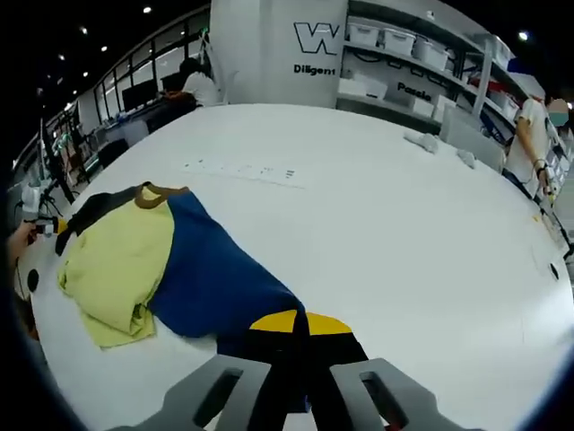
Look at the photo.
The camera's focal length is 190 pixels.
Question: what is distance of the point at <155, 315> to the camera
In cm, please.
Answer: About 14.3 cm.

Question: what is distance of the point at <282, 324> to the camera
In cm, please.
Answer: About 9.0 cm.

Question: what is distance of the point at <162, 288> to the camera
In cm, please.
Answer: About 16.1 cm.

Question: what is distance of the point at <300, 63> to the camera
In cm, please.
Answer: About 167.6 cm.

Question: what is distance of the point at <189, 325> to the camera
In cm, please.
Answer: About 13.8 cm.

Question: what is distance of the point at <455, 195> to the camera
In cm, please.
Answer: About 32.5 cm.

